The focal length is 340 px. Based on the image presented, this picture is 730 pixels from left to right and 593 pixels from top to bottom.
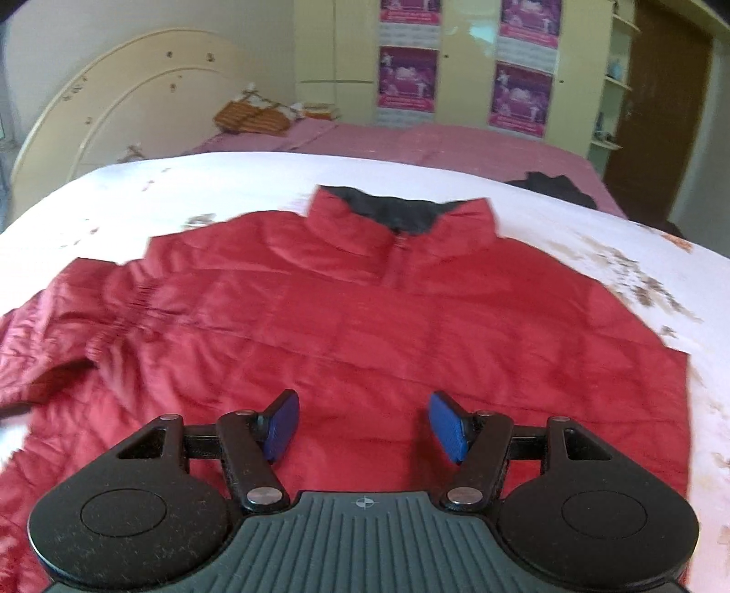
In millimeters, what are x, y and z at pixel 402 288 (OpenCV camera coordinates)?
(26, -18, 233)

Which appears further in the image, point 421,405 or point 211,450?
point 421,405

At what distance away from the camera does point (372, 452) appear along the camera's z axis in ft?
0.484

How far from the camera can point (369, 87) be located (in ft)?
6.083

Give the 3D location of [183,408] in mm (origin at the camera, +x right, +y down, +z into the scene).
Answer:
(-97, 50, 158)

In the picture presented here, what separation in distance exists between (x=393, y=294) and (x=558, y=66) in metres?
2.219

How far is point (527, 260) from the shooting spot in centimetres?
25.7

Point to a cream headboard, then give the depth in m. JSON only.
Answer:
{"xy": [114, 101], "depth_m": 0.756}

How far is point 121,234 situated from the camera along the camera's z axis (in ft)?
1.069

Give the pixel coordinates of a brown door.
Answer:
[656,101]

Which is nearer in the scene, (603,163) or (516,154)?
(516,154)

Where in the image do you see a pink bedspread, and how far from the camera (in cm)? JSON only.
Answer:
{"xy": [456, 142], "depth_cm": 132.3}

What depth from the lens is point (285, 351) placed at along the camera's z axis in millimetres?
189

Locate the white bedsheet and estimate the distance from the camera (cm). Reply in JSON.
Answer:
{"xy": [136, 182], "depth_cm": 43.5}

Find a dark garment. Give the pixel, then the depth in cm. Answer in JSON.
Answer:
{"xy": [552, 186], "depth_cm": 82.3}

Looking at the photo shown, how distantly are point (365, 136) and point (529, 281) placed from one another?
58.11 inches

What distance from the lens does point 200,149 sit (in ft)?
4.120

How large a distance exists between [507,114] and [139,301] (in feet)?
7.337

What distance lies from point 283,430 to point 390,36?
230.1 centimetres

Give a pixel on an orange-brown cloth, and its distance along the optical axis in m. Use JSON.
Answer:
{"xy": [251, 118], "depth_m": 1.382}

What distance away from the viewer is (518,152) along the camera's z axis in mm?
1289

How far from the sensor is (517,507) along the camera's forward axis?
0.169 feet

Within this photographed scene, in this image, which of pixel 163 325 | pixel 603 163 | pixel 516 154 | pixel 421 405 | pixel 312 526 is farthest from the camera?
pixel 603 163
